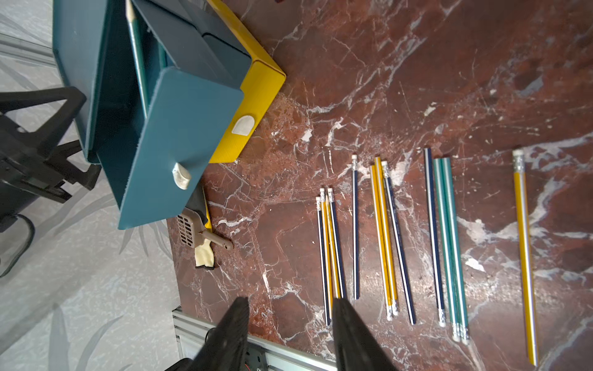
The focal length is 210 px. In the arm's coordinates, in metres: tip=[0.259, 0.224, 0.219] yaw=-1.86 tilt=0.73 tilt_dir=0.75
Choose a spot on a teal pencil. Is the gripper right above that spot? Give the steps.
Teal pencil: at (130, 16)
Going straight down, the gripper lands at: (393, 215)
Gap right in the image ≈ -0.160 m
Gap up in the image ≈ 0.168 m
Image right, in the arm's axes = (cos(yaw), sin(yaw)) = (cos(-1.86), sin(-1.86)) = (-0.285, -0.958)
Image up, in the arm's axes = (-sin(yaw), cos(yaw)) = (0.958, -0.285)
Move = gap right × image right + gap up × image up = -0.160 × (-0.285, -0.958) + 0.168 × (0.958, -0.285) = (0.207, 0.105) m
Goal = tip + move = (0.259, 0.224) + (0.207, 0.105) = (0.466, 0.329) m
Length of the move = √(0.207² + 0.105²) = 0.232 m
Lined up (within 0.02 m)? 0.232 ≥ 0.02, so no
